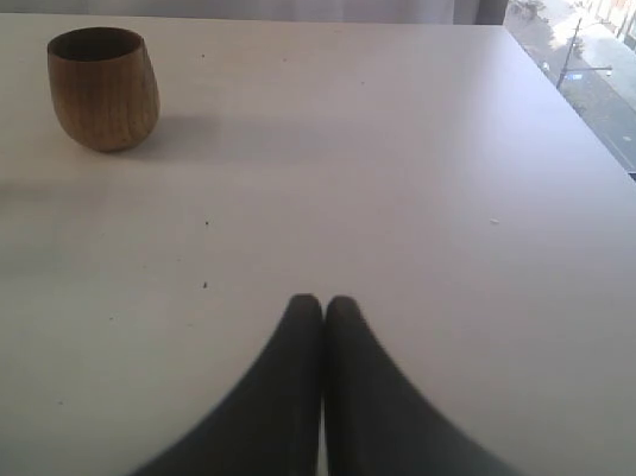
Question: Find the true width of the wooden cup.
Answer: roughly 7.7 cm

